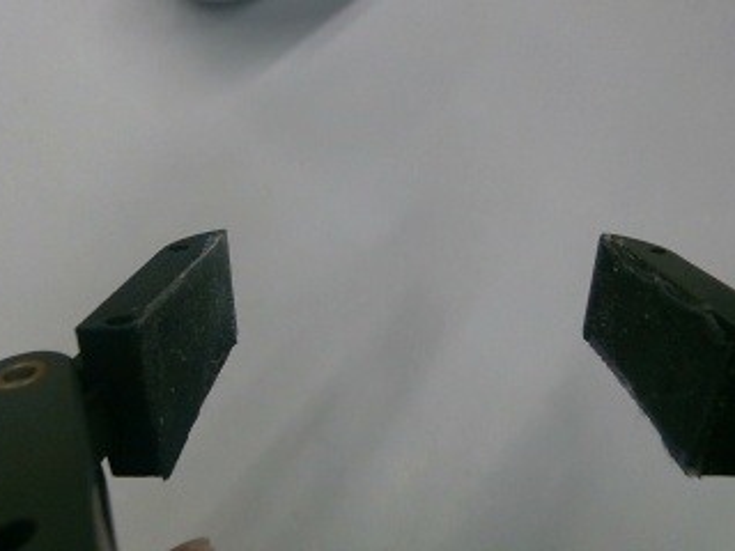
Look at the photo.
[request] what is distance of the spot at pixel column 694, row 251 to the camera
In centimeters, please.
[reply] The spot at pixel column 694, row 251 appears at a camera distance of 19.4 cm.
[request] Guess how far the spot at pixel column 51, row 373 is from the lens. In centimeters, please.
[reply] Looking through the camera, the spot at pixel column 51, row 373 is about 7.2 cm away.
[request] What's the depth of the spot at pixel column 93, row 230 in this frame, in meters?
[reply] The estimated depth of the spot at pixel column 93, row 230 from the camera is 0.195 m.
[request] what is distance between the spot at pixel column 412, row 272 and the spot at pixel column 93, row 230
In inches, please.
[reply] The segment joining the spot at pixel column 412, row 272 and the spot at pixel column 93, row 230 has a length of 4.9 in.
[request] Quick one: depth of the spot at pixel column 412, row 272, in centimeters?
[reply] The spot at pixel column 412, row 272 sits 19.0 cm from the camera.
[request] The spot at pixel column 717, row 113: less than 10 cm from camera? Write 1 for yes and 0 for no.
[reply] 0
